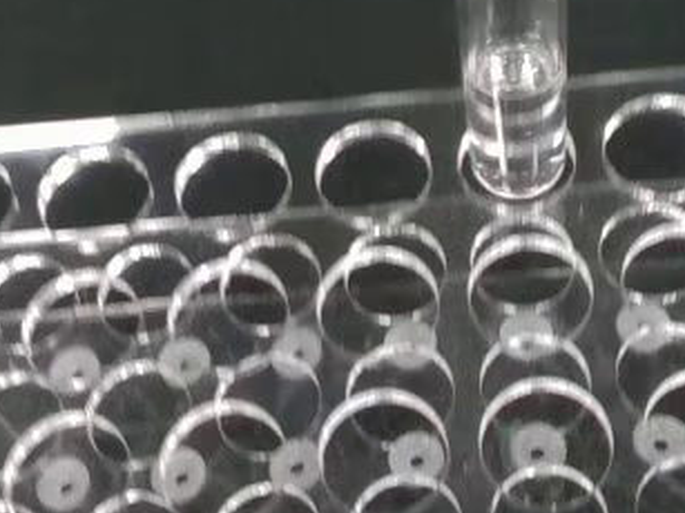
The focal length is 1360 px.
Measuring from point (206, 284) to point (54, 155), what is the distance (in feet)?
0.152

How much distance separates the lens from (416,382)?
0.281 m

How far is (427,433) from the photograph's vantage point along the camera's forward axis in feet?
0.904

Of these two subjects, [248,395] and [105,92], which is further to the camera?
[105,92]

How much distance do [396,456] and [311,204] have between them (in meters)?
0.061

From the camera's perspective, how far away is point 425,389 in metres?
0.280

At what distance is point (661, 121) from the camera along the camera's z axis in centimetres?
29.9

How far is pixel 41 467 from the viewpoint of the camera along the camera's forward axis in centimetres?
28.0

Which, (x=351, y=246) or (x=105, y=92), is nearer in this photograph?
(x=351, y=246)

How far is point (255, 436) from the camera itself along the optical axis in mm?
280

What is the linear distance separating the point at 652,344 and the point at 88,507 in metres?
0.118

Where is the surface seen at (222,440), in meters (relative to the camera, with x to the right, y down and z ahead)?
(-0.025, 0.037, 0.280)

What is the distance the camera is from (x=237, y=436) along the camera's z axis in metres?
0.280

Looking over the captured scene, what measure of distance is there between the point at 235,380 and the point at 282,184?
0.158ft

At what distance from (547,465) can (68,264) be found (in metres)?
0.112

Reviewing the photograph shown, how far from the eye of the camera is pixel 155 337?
0.955ft

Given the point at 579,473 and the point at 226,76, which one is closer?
the point at 579,473

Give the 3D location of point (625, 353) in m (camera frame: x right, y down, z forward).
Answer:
(0.057, 0.020, 0.278)

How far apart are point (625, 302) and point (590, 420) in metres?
0.027

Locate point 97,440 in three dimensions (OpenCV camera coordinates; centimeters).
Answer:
(-5.0, 3.8, 28.2)

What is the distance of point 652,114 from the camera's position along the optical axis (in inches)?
11.79
